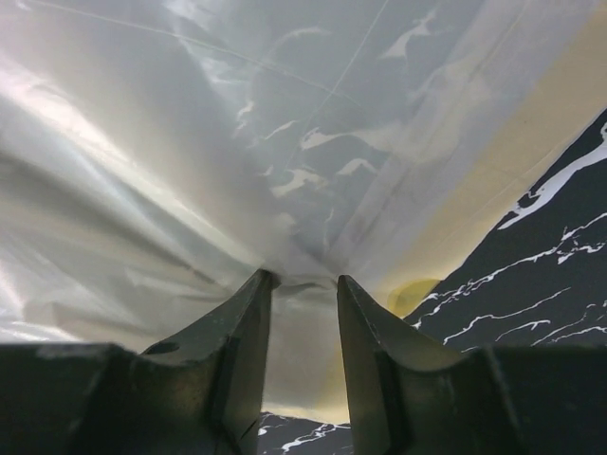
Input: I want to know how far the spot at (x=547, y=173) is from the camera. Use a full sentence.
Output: The estimated depth of the spot at (x=547, y=173) from the camera is 12.7 centimetres.
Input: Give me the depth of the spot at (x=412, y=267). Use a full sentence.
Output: Looking through the camera, the spot at (x=412, y=267) is about 15.3 centimetres away.
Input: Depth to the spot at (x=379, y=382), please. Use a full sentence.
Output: The spot at (x=379, y=382) appears at a camera distance of 6.3 centimetres.
